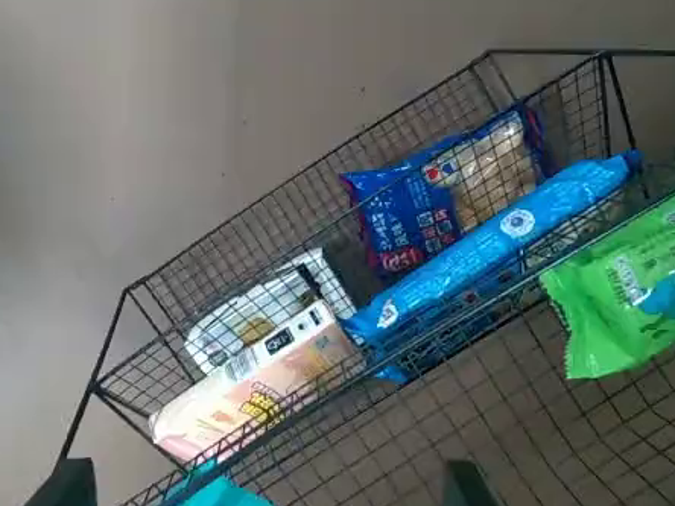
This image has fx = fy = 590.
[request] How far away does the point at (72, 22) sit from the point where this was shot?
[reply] About 56.7 cm.
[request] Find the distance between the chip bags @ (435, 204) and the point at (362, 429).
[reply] About 25.2 cm.
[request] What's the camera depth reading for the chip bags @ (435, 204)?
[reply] About 54.9 cm.
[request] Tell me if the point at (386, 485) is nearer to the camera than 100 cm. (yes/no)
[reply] Yes.
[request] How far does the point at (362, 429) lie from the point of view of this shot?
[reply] About 62.4 cm.
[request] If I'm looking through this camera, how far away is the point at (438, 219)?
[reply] About 55.4 cm.
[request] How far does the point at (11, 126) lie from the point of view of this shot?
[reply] About 57.4 cm.
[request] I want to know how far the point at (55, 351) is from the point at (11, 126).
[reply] About 23.5 cm.
